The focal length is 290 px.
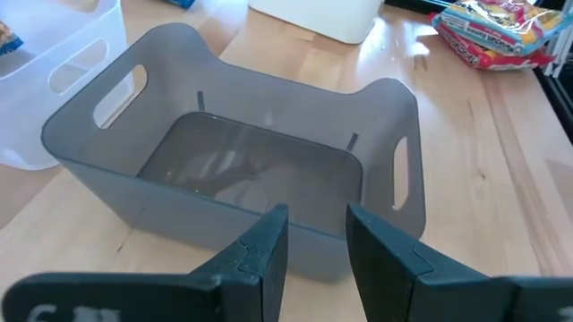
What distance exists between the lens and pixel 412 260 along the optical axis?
0.210 ft

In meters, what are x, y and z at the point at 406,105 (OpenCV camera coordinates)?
(0.085, -0.043, 0.207)

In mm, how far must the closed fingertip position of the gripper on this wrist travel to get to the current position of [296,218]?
118

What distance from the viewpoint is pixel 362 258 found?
3.43 inches

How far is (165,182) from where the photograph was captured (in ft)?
0.742

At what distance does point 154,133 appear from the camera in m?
0.236

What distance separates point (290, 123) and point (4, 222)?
218 mm

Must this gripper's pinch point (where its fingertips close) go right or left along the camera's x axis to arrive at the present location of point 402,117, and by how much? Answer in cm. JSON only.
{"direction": "right", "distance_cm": 7.3}

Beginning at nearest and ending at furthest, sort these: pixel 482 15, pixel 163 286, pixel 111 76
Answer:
pixel 163 286, pixel 111 76, pixel 482 15

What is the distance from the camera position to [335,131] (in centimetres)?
25.8

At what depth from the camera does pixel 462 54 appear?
1.351 feet

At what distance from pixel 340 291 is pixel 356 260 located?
0.119m

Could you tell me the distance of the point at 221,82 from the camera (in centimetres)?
24.8

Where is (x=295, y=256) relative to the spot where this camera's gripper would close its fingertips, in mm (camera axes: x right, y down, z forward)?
(-7, 35, 60)

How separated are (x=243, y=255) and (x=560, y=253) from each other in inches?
11.69

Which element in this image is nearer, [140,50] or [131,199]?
[131,199]

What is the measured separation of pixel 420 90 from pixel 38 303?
388mm

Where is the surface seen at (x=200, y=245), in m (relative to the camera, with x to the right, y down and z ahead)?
(-0.060, 0.055, 0.197)

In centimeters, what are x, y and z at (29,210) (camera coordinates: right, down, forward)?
(-18.0, 3.2, 19.9)

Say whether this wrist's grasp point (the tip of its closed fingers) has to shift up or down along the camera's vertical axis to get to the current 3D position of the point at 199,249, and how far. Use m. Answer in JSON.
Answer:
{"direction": "down", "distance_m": 0.040}

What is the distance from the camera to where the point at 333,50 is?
0.383 m

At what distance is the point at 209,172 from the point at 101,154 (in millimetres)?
79

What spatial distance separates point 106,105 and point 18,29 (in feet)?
0.699

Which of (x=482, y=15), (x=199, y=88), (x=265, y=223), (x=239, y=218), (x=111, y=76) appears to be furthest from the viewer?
(x=482, y=15)

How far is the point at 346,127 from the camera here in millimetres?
252

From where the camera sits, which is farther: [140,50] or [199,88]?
[199,88]

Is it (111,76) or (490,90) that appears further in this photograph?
(490,90)
